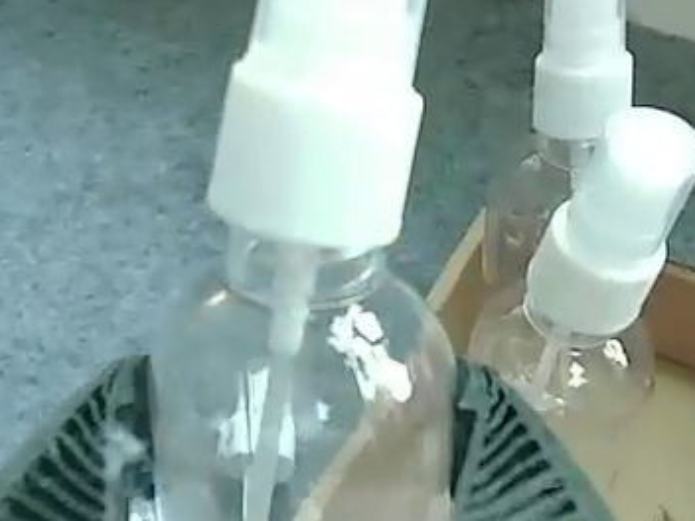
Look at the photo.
closest to lens, the spot at (690,107) or the spot at (348,362): the spot at (348,362)
the spot at (618,373) depth estimate: 0.191 m
further back: the spot at (261,472) or the spot at (565,62): the spot at (565,62)
estimated depth of the spot at (318,111): 0.089 m
